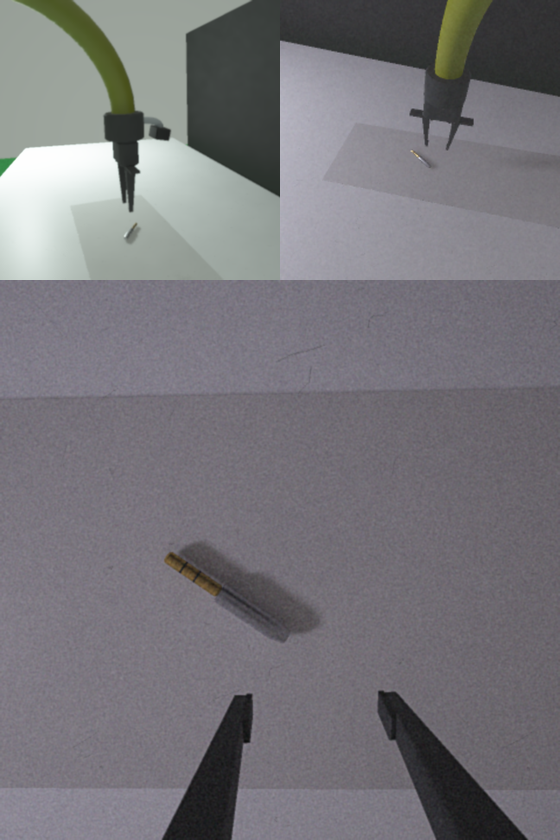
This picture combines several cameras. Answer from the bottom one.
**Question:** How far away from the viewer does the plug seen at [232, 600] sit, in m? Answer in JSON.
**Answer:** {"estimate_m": 0.200}

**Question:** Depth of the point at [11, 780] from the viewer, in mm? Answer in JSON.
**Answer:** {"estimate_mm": 233}

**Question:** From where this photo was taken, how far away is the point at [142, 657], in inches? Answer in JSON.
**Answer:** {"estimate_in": 8.5}

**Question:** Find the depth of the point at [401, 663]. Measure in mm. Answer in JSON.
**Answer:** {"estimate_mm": 214}

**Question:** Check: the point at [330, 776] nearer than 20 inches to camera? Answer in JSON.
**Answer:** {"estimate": true}

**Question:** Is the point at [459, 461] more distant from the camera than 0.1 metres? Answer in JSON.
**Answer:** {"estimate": true}

